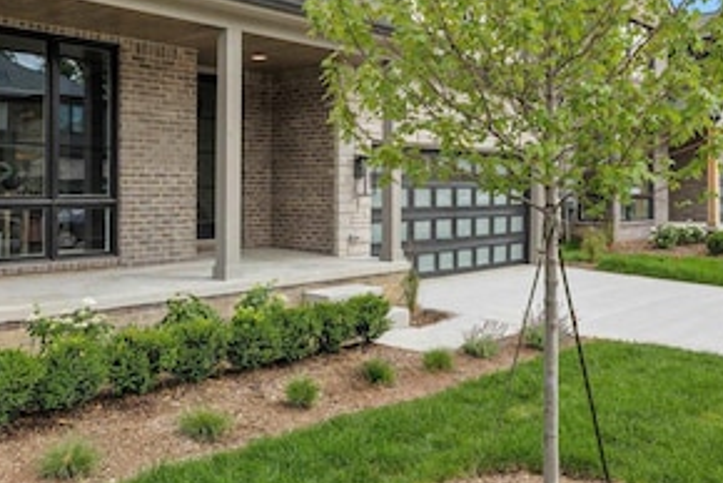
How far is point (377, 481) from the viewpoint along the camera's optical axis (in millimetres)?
4155

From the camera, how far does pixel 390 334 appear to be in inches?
322

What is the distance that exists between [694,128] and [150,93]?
23.4ft

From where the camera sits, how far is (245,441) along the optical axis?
486 cm

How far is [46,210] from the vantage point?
27.1 ft

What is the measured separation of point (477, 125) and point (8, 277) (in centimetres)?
627

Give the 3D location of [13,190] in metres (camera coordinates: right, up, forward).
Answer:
(-3.88, 0.59, 7.98)

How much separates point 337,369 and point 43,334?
2.47 meters

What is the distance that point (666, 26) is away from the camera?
3260 mm

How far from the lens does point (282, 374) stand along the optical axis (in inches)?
254

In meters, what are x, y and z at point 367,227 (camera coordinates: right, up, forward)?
(0.09, 0.26, 11.27)

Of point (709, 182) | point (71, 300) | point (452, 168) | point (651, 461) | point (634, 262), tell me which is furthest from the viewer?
point (709, 182)

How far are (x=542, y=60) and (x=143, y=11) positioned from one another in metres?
5.00

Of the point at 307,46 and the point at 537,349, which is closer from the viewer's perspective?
the point at 537,349

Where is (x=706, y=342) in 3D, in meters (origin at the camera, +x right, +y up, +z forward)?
(3.64, -1.01, 8.04)

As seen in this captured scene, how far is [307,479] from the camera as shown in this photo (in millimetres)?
4177

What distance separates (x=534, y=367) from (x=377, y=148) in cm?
363

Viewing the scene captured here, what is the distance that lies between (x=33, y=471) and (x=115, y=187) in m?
4.93

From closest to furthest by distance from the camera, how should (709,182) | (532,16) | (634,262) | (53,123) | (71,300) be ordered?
(532,16)
(71,300)
(53,123)
(634,262)
(709,182)

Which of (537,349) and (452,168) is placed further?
(537,349)

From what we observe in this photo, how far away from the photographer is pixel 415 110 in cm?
365

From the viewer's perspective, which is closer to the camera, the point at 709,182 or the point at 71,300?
the point at 71,300

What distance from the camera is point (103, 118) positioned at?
337 inches
